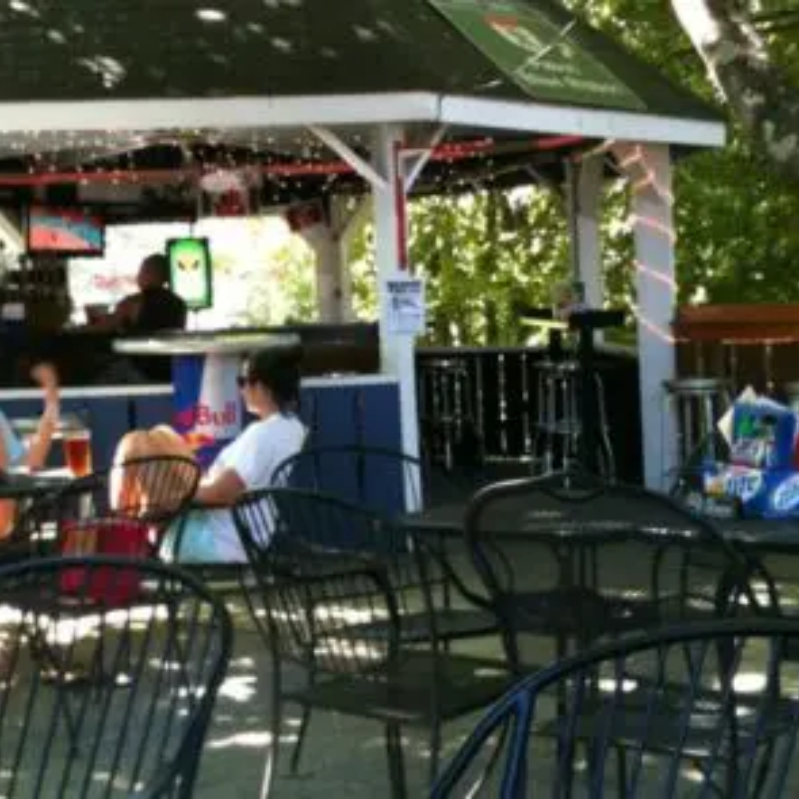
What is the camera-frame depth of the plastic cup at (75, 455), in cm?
676.6
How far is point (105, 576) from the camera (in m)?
5.91
